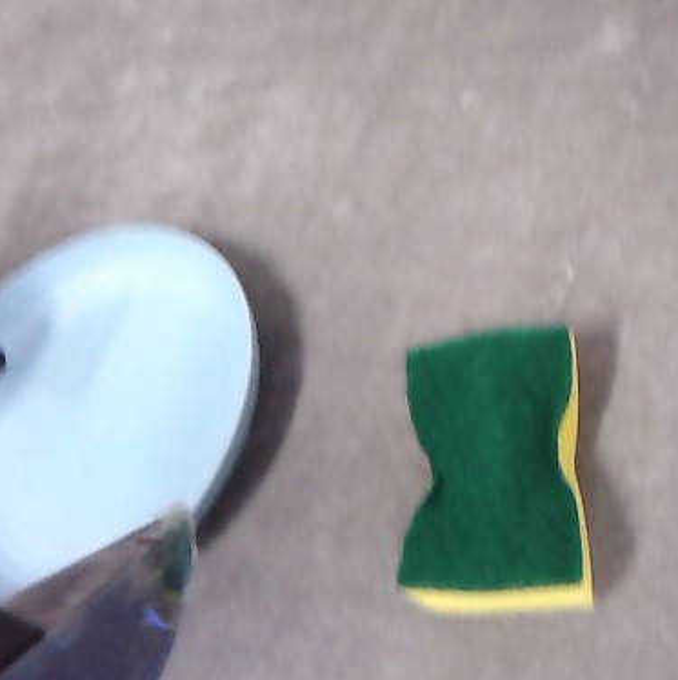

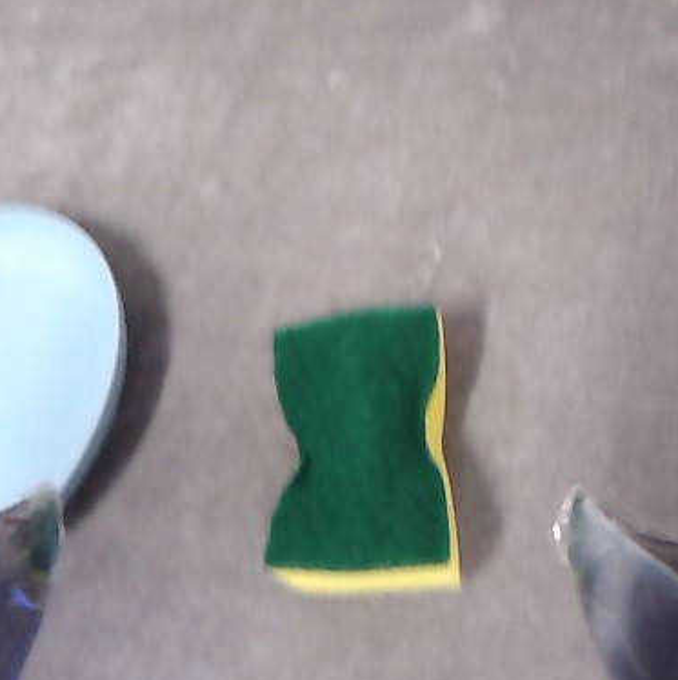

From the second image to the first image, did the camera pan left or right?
left

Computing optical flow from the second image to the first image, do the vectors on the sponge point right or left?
right

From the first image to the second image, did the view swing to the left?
no

